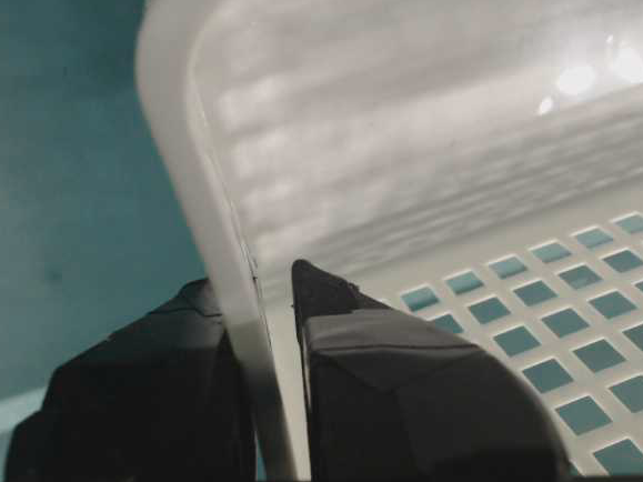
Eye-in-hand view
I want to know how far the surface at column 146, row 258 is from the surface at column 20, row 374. Approx. 5.9 cm.
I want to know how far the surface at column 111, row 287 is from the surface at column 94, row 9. Approx. 9.0 cm.
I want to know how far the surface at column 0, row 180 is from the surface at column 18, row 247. Approx. 2.3 cm.
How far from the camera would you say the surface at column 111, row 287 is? Approx. 23.7 cm.
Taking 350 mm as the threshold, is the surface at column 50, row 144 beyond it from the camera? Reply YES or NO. NO.
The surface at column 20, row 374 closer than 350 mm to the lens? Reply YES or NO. YES.
